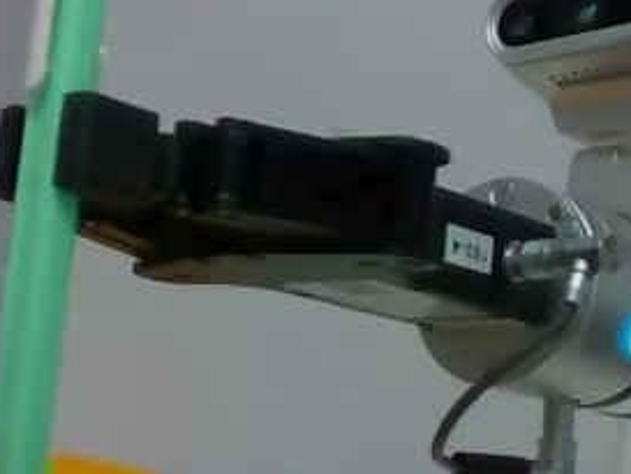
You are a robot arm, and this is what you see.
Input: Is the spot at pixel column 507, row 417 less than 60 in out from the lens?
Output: Yes.
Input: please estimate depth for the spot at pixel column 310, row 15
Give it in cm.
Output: About 87.7 cm.
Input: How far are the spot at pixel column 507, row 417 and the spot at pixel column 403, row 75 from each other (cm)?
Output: About 22.3 cm.
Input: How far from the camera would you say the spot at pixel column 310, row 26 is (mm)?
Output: About 877 mm.
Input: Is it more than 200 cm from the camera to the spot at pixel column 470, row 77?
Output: No.
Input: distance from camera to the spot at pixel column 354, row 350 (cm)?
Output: About 87.8 cm.
